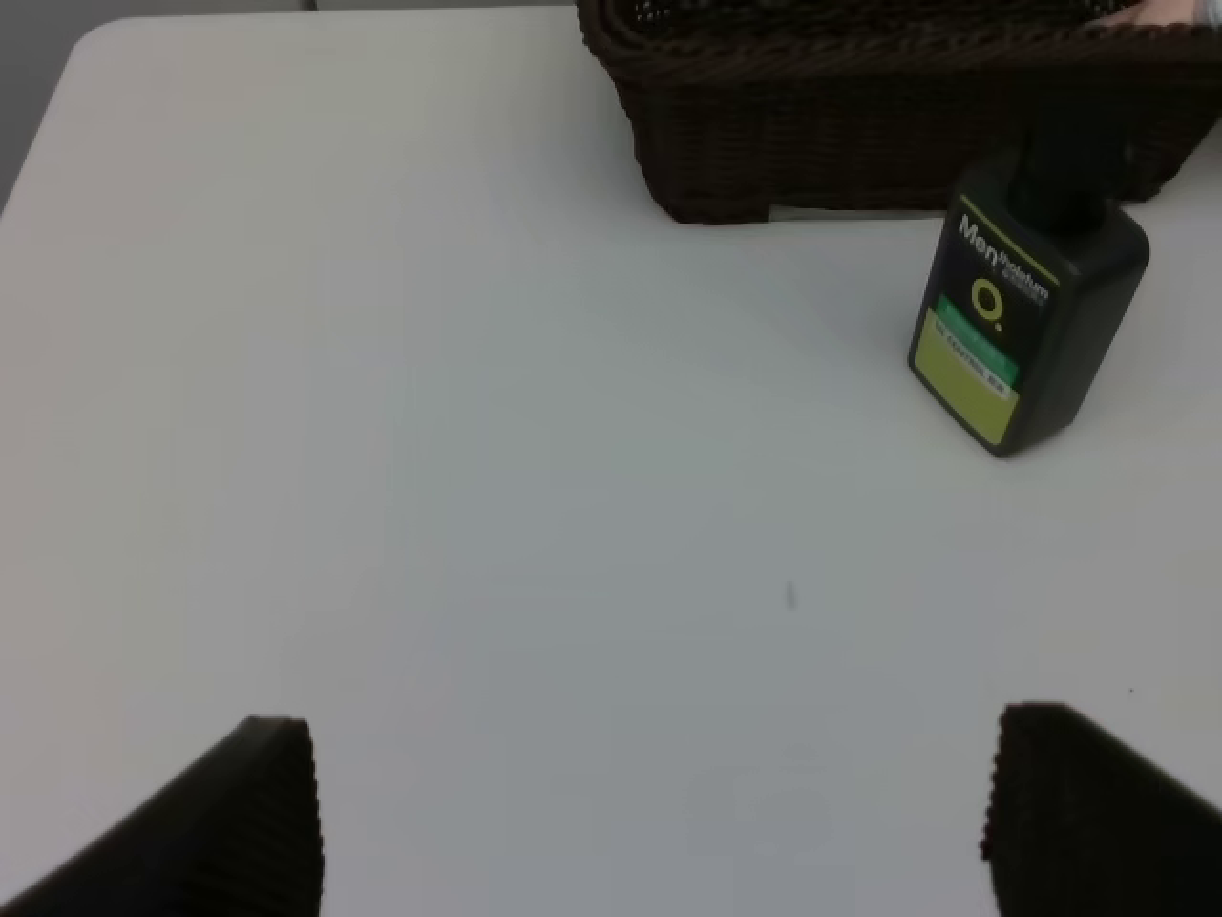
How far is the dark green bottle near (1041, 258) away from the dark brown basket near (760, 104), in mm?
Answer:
Around 143 mm
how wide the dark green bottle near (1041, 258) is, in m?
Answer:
Around 0.064 m
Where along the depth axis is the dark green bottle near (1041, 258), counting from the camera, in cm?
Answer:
Around 36.5 cm
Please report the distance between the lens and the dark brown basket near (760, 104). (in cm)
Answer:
Around 45.7 cm
